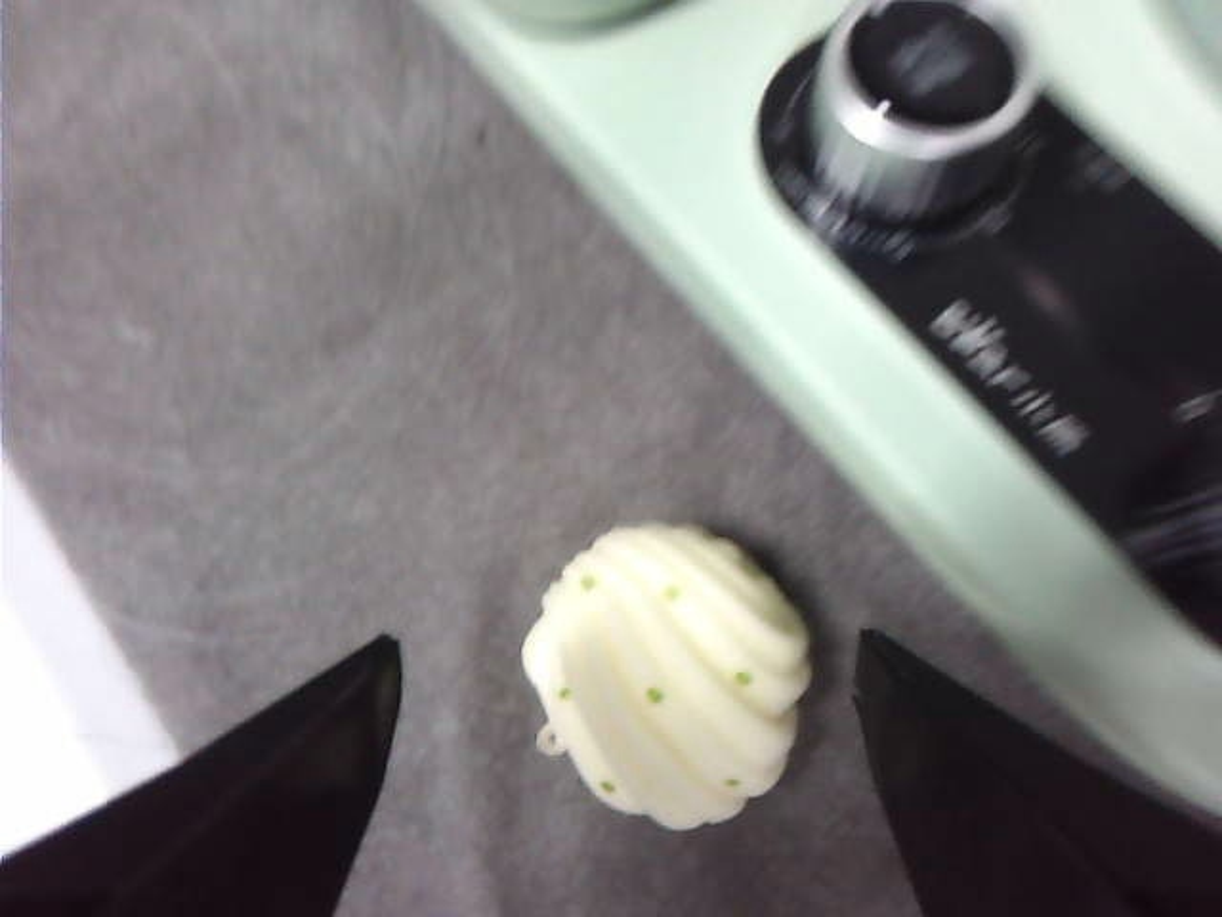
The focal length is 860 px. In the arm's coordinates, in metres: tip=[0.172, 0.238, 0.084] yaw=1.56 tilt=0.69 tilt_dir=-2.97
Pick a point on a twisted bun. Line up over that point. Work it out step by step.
Twisted bun: pixel (669, 673)
Going straight down, the gripper lands at: (657, 675)
Offset right in the image ≈ 0.002 m
Offset up in the image ≈ 0.000 m
Image right, in the arm's axes = (cos(yaw), sin(yaw)) = (cos(1.56), sin(1.56)) = (0.011, 1.000)
Image up, in the arm's axes = (-sin(yaw), cos(yaw)) = (-1.000, 0.011)
Move = offset right * image right + offset up * image up = 0.002 * (0.011, 1.000) + 0.000 * (-1.000, 0.011) = (0.000, 0.002) m
New position = tip + move = (0.172, 0.238) + (0.000, 0.002) = (0.172, 0.240) m
Distance to move = sqrt(0.000^2 + 0.002^2) = 0.002 m
Lined up to begin with (within 0.02 m)? 0.002 < 0.02, so yes
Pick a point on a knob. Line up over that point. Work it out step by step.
Knob: pixel (923, 96)
Going straight down, the gripper lands at: (657, 675)
Offset right in the image ≈ 0.045 m
Offset up in the image ≈ 0.083 m
Image right, in the arm's axes = (cos(yaw), sin(yaw)) = (cos(1.56), sin(1.56)) = (0.011, 1.000)
Image up, in the arm's axes = (-sin(yaw), cos(yaw)) = (-1.000, 0.011)
Move = offset right * image right + offset up * image up = 0.045 * (0.011, 1.000) + 0.083 * (-1.000, 0.011) = (-0.083, 0.046) m
New position = tip + move = (0.172, 0.238) + (-0.083, 0.046) = (0.089, 0.284) m
Distance to move = sqrt((-0.083)^2 + 0.046^2) = 0.095 m
Lined up to begin with (within 0.02 m)? 0.095 >= 0.02, so no
